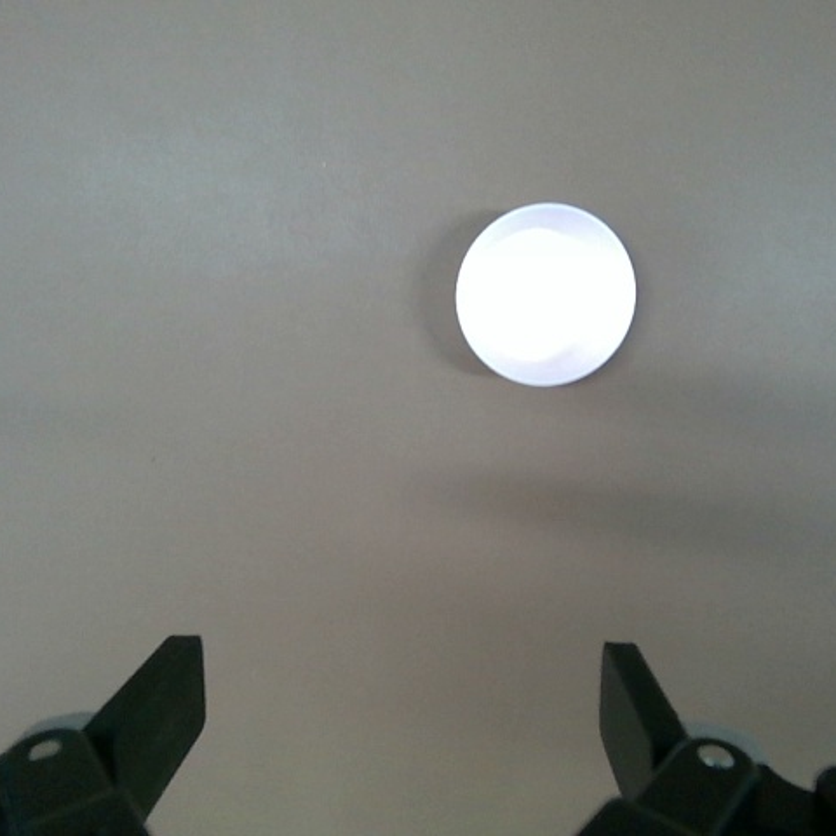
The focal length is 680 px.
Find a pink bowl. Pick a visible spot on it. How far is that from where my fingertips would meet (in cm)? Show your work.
Where the fingertips would meet: pixel (403, 680), depth ≈ 16.4 cm
Pink bowl: pixel (546, 293), depth ≈ 47.5 cm
Forward = object depth - fingertip depth = 47.5 - 16.4 = 31.1 cm
Right of the fingertips ≈ 8.1 cm
Down from the fingertips ≈ -15.5 cm
Total distance = √(forward² + right² + down²) = √(31.1² + 8.1² + (-15.5)²) = 35.7 cm
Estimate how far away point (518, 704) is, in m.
0.549
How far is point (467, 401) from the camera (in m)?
0.504
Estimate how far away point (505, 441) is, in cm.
50.9
